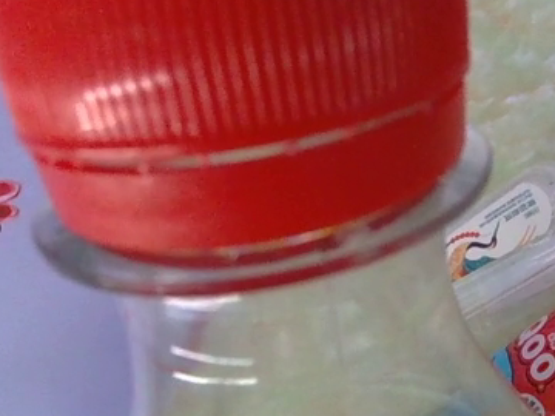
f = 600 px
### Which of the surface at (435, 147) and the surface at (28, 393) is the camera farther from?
the surface at (28, 393)

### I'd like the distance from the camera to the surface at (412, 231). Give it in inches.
~2.9 inches

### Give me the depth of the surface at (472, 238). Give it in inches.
~12.2 inches

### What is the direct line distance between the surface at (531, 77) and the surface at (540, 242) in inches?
~5.9 inches

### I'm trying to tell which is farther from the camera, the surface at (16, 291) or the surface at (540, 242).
the surface at (16, 291)

